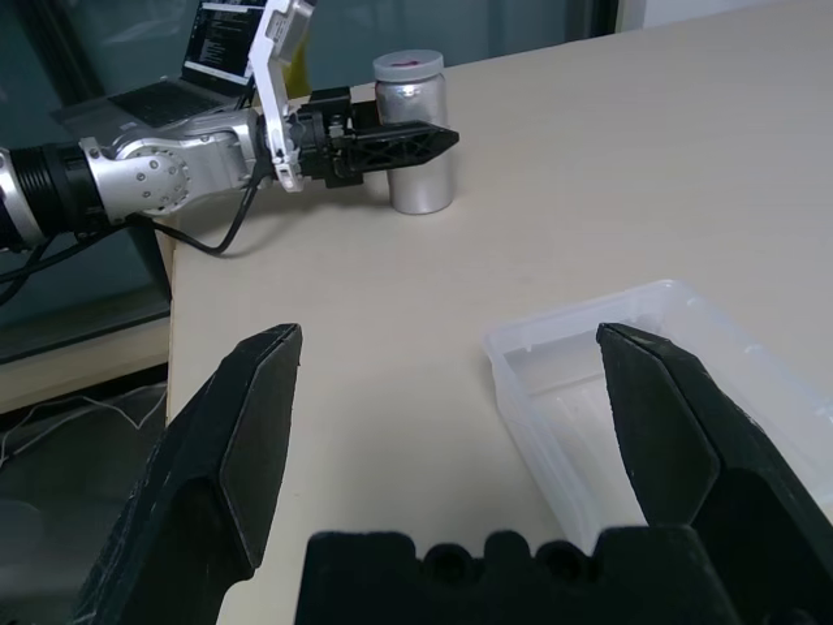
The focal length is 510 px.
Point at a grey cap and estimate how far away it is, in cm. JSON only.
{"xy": [404, 65], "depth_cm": 36.2}
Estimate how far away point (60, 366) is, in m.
1.231
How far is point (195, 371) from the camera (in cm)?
29.5
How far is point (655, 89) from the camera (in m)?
0.600
